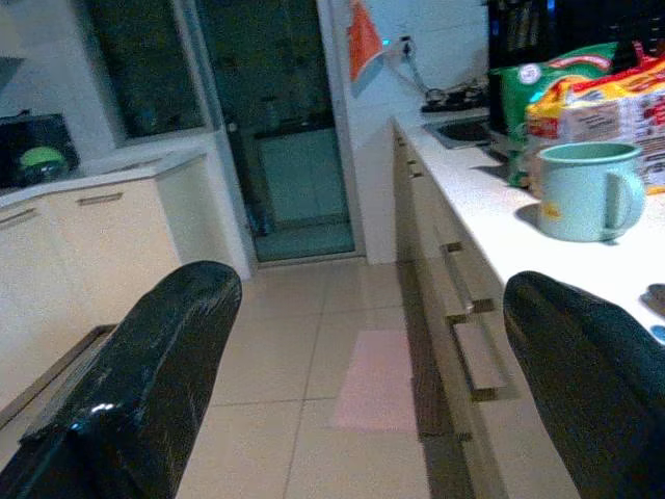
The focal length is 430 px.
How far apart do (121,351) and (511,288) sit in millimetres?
82

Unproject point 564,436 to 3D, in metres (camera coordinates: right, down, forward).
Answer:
(0.042, 0.034, 0.077)

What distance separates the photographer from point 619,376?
62mm

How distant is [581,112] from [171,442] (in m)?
0.51

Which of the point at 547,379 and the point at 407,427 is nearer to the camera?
the point at 547,379

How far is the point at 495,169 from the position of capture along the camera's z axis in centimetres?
68.3

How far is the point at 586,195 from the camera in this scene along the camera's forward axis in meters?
0.38

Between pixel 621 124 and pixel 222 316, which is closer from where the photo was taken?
pixel 222 316

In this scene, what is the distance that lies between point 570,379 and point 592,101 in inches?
18.77

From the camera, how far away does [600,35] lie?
557 mm

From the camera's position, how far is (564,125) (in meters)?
0.45

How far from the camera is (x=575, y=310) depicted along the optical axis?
0.247 ft

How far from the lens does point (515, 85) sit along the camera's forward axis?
534 millimetres

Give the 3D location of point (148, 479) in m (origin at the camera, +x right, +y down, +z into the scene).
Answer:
(-0.028, 0.034, 0.062)

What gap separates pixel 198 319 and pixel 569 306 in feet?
0.22

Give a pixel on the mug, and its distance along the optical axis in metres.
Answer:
(583, 189), 0.375 metres

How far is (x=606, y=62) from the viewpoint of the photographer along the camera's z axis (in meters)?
0.51

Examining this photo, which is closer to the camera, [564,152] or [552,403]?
[552,403]
